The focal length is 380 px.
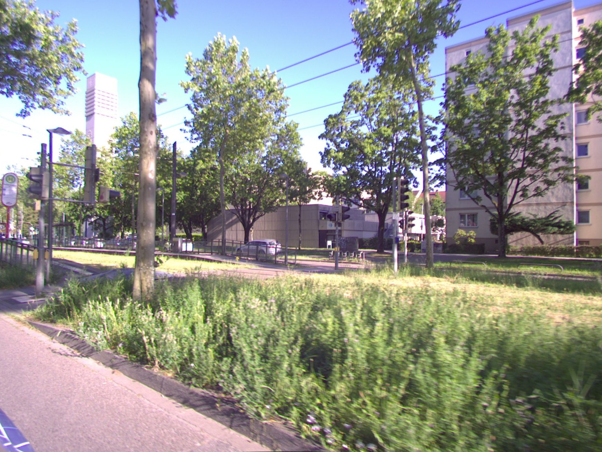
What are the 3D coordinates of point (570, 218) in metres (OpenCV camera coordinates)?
(21.87, -0.59, 31.24)

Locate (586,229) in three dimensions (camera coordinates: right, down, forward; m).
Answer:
(23.71, 0.26, 32.06)

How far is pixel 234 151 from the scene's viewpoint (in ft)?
87.0

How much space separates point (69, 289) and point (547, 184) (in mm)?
29339

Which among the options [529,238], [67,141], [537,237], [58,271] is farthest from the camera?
[67,141]

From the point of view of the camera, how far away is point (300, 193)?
36785 mm

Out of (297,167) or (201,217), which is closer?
(297,167)

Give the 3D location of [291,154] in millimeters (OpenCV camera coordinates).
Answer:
(-1093, -7920, 43083)

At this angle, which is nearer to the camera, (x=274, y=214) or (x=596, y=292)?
(x=596, y=292)

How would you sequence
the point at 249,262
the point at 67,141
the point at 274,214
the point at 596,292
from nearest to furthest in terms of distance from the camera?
the point at 596,292 < the point at 249,262 < the point at 67,141 < the point at 274,214

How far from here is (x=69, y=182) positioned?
40.4 m

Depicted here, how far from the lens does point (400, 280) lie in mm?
12120

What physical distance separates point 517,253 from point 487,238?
19.7 feet

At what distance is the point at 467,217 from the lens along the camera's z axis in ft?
124

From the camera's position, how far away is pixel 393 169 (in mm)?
30231

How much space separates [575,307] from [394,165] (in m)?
26.4

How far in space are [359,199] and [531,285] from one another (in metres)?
24.4

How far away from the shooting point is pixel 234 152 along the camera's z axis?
26643 millimetres

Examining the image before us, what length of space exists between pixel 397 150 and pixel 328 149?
703 centimetres

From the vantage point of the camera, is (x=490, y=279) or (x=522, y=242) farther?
(x=522, y=242)

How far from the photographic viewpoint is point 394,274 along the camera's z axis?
12.9 meters

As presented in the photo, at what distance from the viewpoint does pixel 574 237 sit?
102 feet

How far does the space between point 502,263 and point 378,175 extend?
457 inches
